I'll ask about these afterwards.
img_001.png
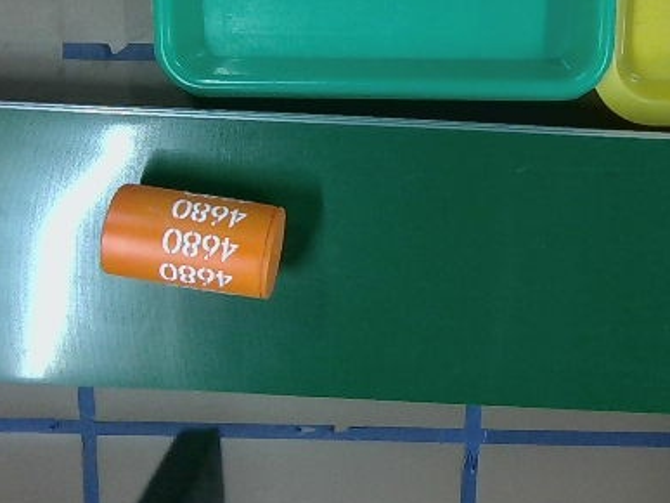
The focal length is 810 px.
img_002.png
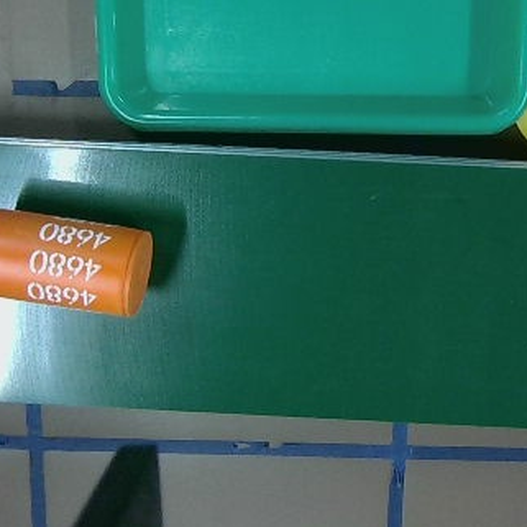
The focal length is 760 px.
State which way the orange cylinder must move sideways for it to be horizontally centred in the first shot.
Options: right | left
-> right
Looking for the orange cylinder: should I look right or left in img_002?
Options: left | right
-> left
